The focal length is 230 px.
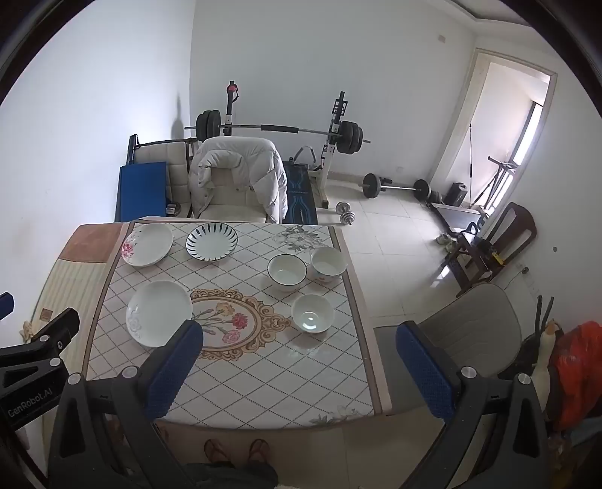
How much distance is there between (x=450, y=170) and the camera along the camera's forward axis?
2446 millimetres

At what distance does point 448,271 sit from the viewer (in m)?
1.904

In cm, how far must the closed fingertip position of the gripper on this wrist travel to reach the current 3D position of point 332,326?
52.4

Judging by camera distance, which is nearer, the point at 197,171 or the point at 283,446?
the point at 283,446

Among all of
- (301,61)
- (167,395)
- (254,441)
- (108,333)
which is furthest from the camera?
(301,61)

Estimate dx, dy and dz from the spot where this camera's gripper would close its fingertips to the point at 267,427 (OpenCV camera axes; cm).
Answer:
(-7.2, 34.9, 28.5)

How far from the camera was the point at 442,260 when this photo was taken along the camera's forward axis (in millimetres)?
1987

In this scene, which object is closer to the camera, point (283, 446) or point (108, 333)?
point (108, 333)

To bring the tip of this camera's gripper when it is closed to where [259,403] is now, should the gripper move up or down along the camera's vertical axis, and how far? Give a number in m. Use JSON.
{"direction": "down", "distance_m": 0.302}

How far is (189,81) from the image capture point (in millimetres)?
1606

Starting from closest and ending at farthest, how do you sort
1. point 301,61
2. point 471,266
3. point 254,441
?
point 254,441, point 301,61, point 471,266

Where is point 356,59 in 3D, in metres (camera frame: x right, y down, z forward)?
(0.554, -1.898, 1.601)

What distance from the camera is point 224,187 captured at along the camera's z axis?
128.2 centimetres

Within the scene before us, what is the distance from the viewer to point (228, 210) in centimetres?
133.6

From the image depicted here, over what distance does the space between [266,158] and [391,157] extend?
1923 millimetres

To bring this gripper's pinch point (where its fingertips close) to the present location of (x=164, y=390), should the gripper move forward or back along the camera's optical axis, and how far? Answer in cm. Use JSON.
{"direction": "back", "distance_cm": 5.8}

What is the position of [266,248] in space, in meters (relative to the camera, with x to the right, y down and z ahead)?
(-0.110, -0.026, 0.776)

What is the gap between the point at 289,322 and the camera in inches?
23.98

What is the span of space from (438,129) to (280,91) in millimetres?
1893

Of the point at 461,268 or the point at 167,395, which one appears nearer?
the point at 167,395

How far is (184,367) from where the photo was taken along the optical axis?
0.089 metres

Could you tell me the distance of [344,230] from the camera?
2.024 meters

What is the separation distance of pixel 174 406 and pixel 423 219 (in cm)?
276.3

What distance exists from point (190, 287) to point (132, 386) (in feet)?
2.064

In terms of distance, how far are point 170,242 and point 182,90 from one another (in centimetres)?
180.6

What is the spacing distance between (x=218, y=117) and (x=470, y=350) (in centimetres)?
232.0

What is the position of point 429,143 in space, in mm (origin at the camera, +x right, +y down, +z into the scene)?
(1603, -1375, 2284)
